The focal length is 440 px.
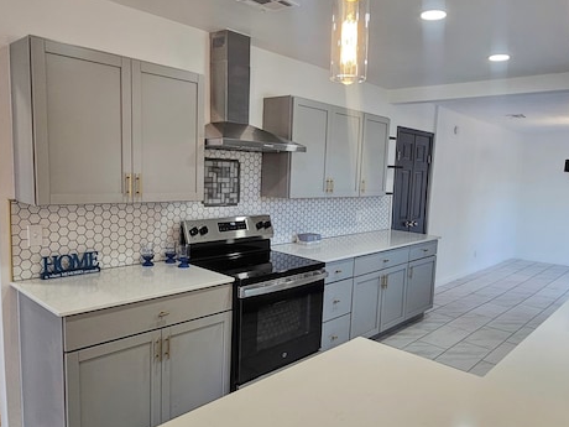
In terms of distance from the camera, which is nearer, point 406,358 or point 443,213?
point 406,358

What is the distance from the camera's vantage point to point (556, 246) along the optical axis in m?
8.06

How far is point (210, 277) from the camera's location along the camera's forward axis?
8.87ft

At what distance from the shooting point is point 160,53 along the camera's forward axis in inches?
117

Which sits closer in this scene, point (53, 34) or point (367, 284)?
point (53, 34)

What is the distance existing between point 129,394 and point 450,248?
5.18m

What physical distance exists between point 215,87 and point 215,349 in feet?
5.92

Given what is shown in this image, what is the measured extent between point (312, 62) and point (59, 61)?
2.18 metres

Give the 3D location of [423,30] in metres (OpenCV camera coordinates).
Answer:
(0.90, -1.18, 2.82)

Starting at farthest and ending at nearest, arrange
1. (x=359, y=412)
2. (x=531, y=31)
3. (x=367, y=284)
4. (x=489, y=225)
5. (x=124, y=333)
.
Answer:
(x=489, y=225), (x=367, y=284), (x=531, y=31), (x=124, y=333), (x=359, y=412)

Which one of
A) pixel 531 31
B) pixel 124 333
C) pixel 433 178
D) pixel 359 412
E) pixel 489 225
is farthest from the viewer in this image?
pixel 489 225

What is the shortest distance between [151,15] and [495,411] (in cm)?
287

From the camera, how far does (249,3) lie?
2578mm

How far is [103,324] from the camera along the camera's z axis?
2180 millimetres

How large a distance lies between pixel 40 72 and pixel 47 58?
78 mm

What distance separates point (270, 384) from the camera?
133cm

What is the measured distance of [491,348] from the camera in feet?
13.0

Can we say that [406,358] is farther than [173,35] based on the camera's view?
No

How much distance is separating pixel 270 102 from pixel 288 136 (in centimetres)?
35

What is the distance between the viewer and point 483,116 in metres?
6.41

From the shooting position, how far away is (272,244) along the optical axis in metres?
3.87

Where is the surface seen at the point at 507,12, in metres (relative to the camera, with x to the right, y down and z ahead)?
(1.27, -1.14, 2.43)

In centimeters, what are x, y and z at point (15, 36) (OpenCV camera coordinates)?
(-139, -92, 242)
